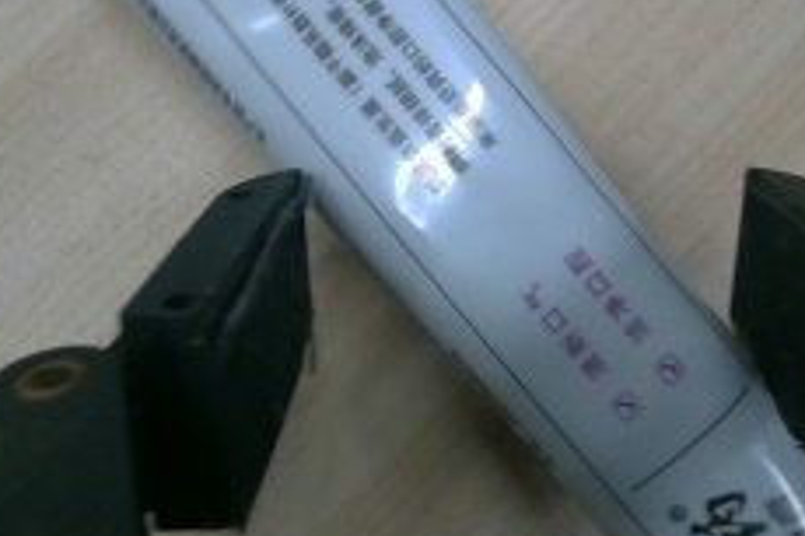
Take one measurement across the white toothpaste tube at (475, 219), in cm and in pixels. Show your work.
Real size: about 3.1 cm
Edges: (400, 290), (569, 132)
Size in pixels = sqrt((569 - 400)^2 + (290 - 132)^2) = 231 px
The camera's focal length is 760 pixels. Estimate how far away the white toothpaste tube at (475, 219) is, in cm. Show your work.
Depth = focal length * real size / size in pixels = 760 * 3.1 / 231 = 10.2 cm
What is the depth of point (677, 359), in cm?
8.9
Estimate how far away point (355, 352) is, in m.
0.116
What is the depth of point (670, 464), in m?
0.098
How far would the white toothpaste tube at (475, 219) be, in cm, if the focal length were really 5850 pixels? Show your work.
Depth = focal length * real size / size in pixels = 5850 * 3.1 / 231 = 78.5 cm
